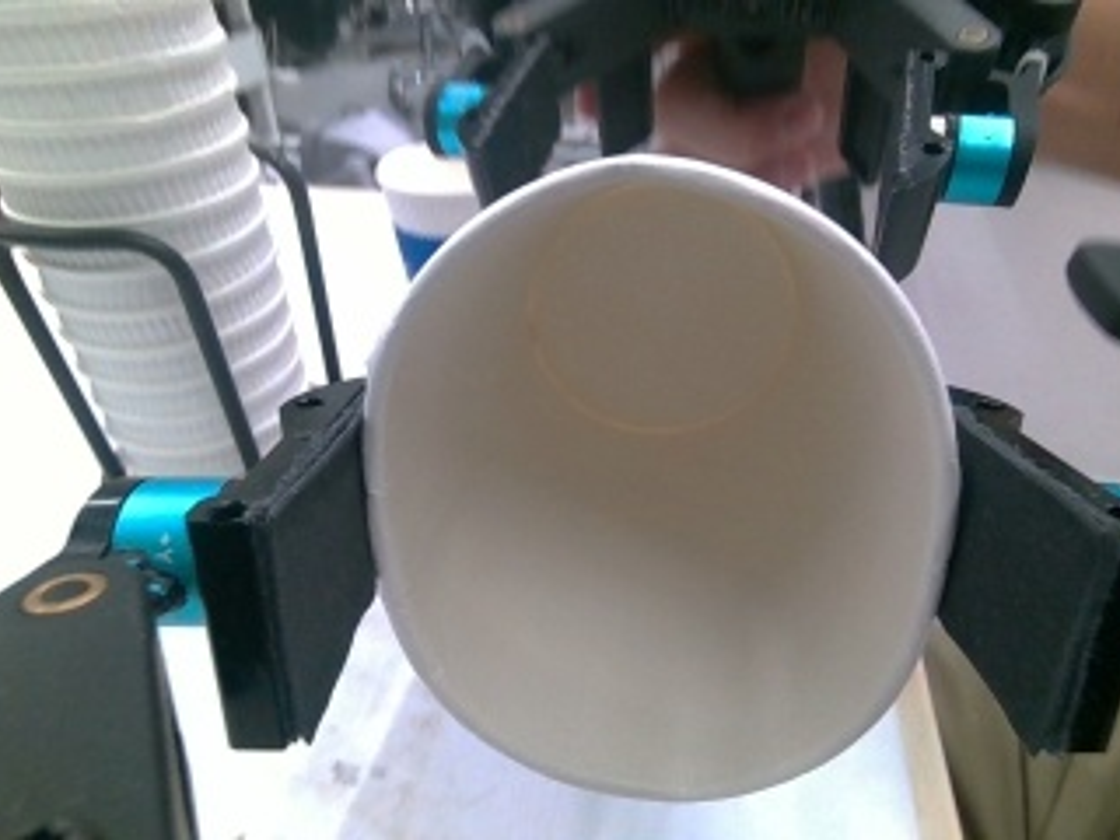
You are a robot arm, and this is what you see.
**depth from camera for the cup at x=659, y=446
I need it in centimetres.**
About 15.5 centimetres.

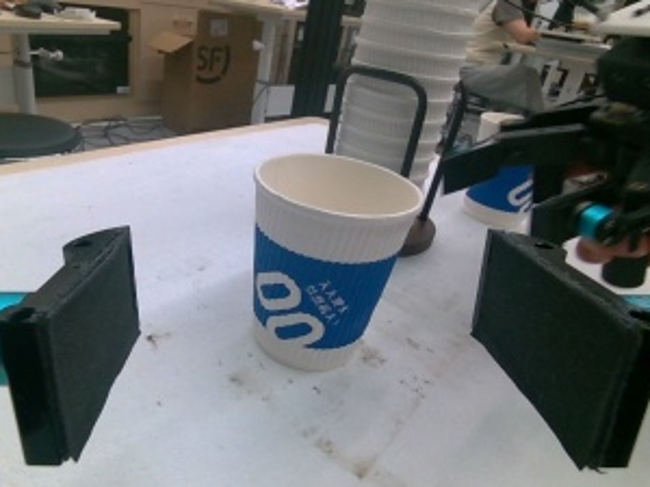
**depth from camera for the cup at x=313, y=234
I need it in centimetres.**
About 19.4 centimetres.

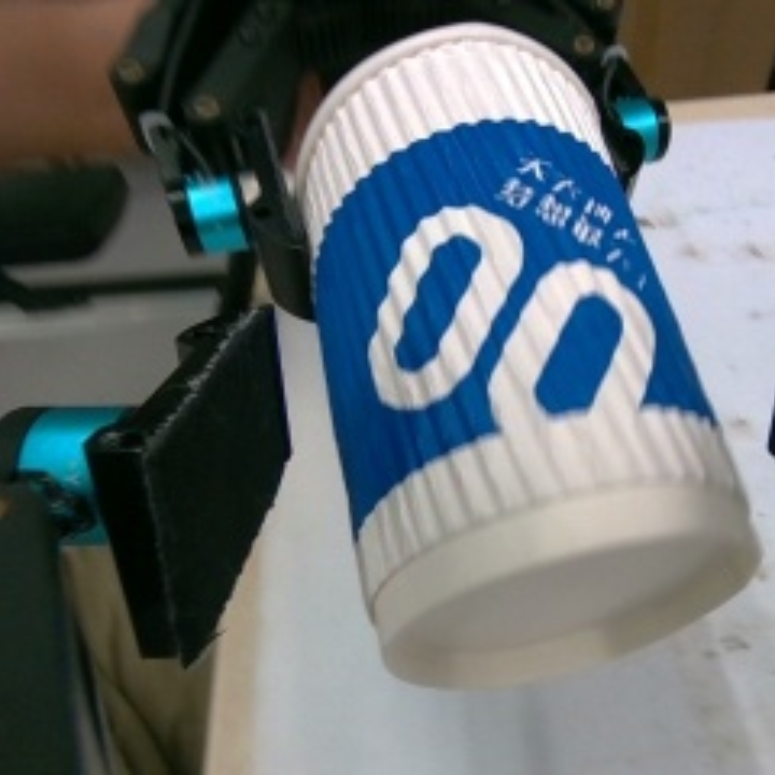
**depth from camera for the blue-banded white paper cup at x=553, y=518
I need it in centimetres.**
About 8.4 centimetres.

